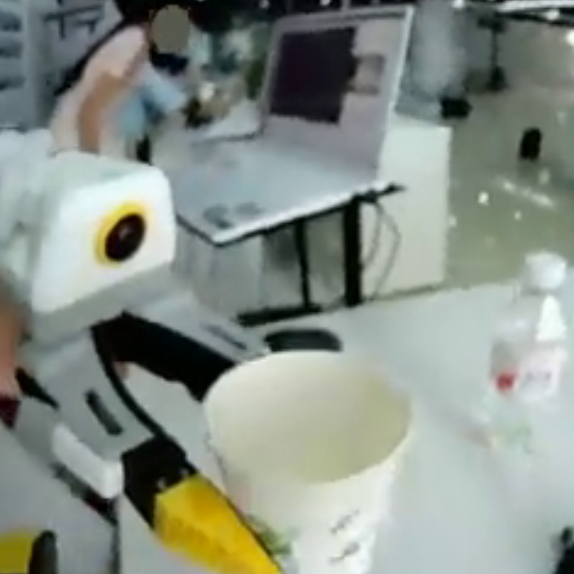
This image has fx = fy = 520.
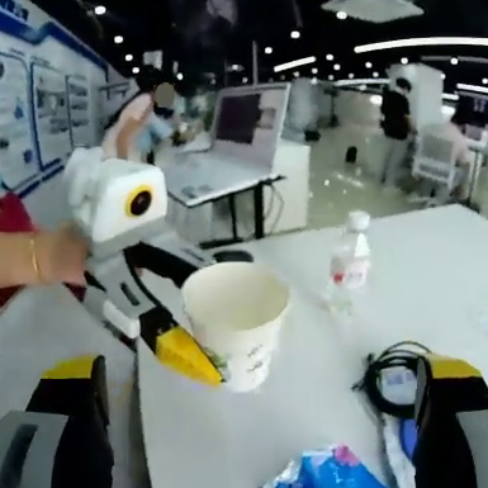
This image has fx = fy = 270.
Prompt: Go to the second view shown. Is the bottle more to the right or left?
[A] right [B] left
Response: [A] right

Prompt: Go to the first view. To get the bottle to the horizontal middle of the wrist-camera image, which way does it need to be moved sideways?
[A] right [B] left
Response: [B] left

